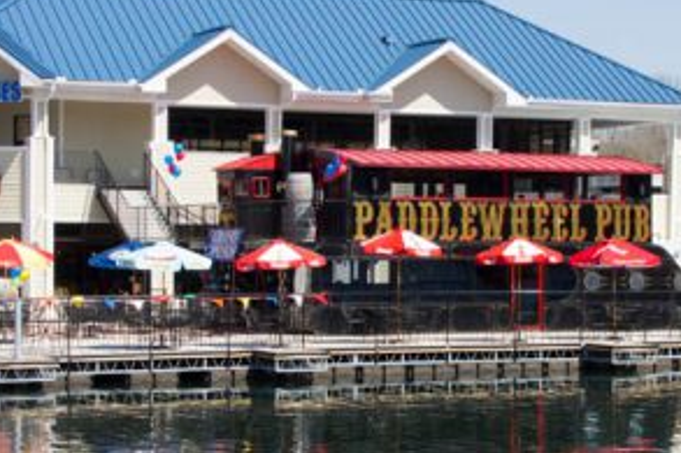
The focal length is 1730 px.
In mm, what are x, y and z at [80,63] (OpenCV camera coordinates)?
(-8727, -5460, 59369)

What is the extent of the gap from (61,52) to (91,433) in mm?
25485

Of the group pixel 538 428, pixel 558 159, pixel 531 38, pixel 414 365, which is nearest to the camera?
pixel 538 428

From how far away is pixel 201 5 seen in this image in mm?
65699

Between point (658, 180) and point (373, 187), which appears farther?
point (658, 180)

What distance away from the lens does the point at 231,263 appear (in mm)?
53315

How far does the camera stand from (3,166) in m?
57.8

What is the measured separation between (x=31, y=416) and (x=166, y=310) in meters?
9.08

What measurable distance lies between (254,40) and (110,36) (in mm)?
5459

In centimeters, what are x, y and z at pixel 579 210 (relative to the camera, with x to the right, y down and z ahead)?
(781, -54, 5629)

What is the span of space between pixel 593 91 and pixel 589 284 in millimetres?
12036

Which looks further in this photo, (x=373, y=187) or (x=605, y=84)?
(x=605, y=84)

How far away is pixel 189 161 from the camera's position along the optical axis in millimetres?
59995

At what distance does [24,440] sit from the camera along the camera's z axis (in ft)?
117

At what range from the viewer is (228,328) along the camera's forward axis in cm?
4882

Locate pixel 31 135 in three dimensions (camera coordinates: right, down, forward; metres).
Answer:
(-10.22, -2.99, 58.54)

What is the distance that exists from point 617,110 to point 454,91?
21.0 ft

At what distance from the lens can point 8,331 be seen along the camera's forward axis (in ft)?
155

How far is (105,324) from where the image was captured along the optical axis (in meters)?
48.2

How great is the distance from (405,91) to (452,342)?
1620 cm

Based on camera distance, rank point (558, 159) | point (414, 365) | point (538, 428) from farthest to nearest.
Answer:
point (558, 159), point (414, 365), point (538, 428)

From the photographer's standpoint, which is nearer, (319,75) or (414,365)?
(414,365)

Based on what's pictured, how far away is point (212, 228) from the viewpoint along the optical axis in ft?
182
